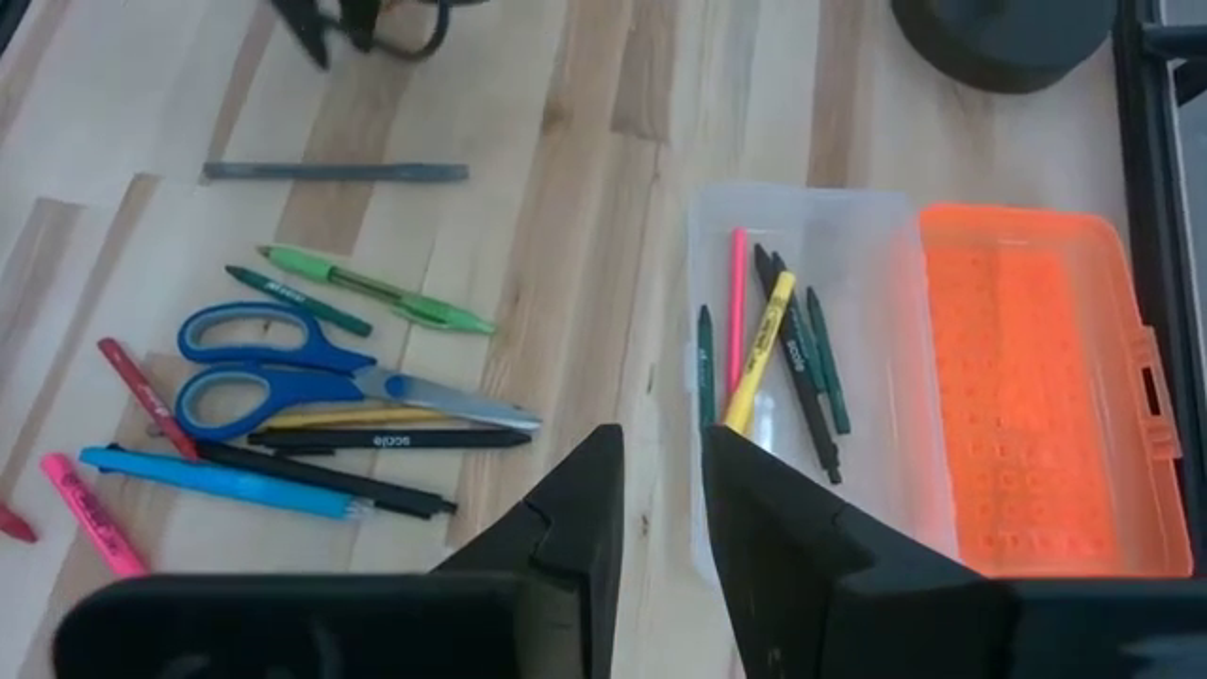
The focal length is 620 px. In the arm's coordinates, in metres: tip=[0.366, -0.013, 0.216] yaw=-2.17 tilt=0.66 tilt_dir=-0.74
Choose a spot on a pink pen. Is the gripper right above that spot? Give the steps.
Pink pen: pixel (110, 544)
Going straight down, the gripper lands at: (576, 502)
Offset right in the picture ≈ -0.225 m
Offset up in the picture ≈ -0.023 m
Picture right, in the arm's axes = (cos(yaw), sin(yaw)) = (cos(-2.17), sin(-2.17)) = (-0.564, -0.826)
Picture up, in the arm's axes = (-sin(yaw), cos(yaw)) = (0.826, -0.564)
Move = offset right · picture right + offset up · picture up = -0.225 · (-0.564, -0.826) + (-0.023) · (0.826, -0.564) = (0.108, 0.199) m
Goal = tip + move = (0.366, -0.013) + (0.108, 0.199) = (0.474, 0.186) m
Length of the move = √(0.108² + 0.199²) = 0.226 m
Lined up (within 0.02 m)? 0.226 ≥ 0.02, so no
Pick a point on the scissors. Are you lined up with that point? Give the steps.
Scissors: pixel (325, 374)
Going straight down, the gripper lands at: (576, 502)
Offset right in the picture ≈ -0.134 m
Offset up in the picture ≈ 0.063 m
Picture right, in the arm's axes = (cos(yaw), sin(yaw)) = (cos(-2.17), sin(-2.17)) = (-0.564, -0.826)
Picture up, in the arm's axes = (-sin(yaw), cos(yaw)) = (0.826, -0.564)
Move = offset right · picture right + offset up · picture up = -0.134 · (-0.564, -0.826) + 0.063 · (0.826, -0.564) = (0.128, 0.075) m
Goal = tip + move = (0.366, -0.013) + (0.128, 0.075) = (0.494, 0.062) m
Length of the move = √(0.128² + 0.075²) = 0.148 m
Lined up (within 0.02 m)? 0.148 ≥ 0.02, so no
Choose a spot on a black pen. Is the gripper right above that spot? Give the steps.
Black pen: pixel (312, 440)
Going straight down, the gripper lands at: (576, 502)
Offset right in the picture ≈ -0.138 m
Offset up in the picture ≈ 0.030 m
Picture right, in the arm's axes = (cos(yaw), sin(yaw)) = (cos(-2.17), sin(-2.17)) = (-0.564, -0.826)
Picture up, in the arm's axes = (-sin(yaw), cos(yaw)) = (0.826, -0.564)
Move = offset right · picture right + offset up · picture up = -0.138 · (-0.564, -0.826) + 0.030 · (0.826, -0.564) = (0.103, 0.097) m
Goal = tip + move = (0.366, -0.013) + (0.103, 0.097) = (0.469, 0.084) m
Length of the move = √(0.103² + 0.097²) = 0.141 m
Lined up (within 0.02 m)? 0.141 ≥ 0.02, so no
